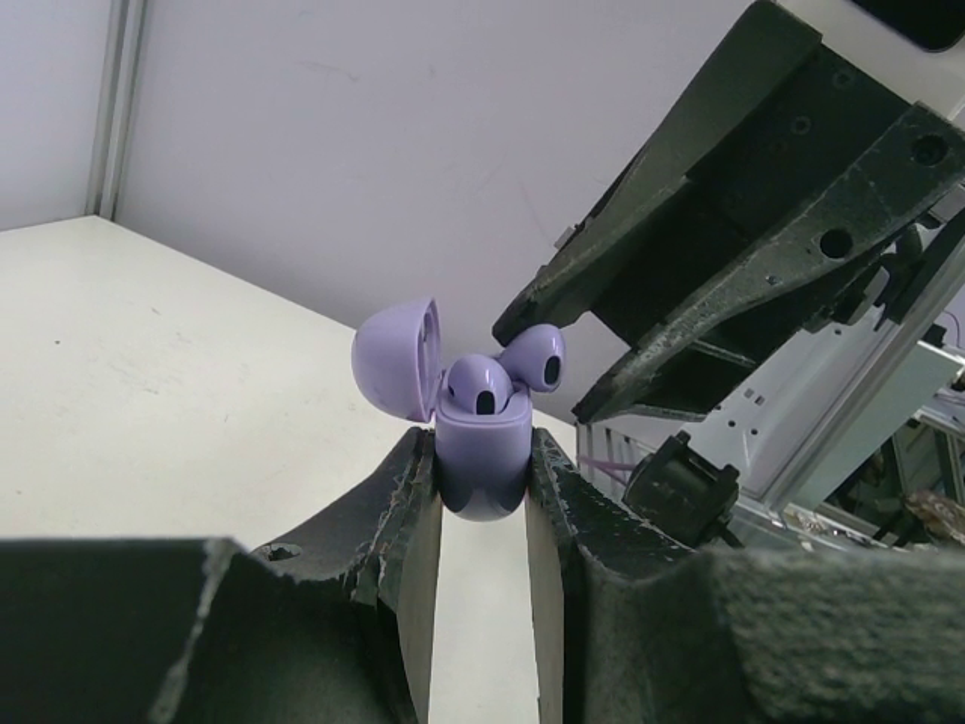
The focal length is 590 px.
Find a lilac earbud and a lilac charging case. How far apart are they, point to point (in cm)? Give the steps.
Lilac earbud: at (534, 355), depth: about 12.9 cm
Lilac charging case: at (397, 358), depth: about 11.7 cm
Gap across the image: about 2.8 cm
Depth gap = 12.9 - 11.7 = 1.2 cm
Distance = sqrt(gap across the image^2 + depth gap^2) = sqrt(2.8^2 + 1.2^2) = 3.0 cm
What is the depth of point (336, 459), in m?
0.538
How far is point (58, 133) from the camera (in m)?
0.692
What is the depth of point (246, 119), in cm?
74.4
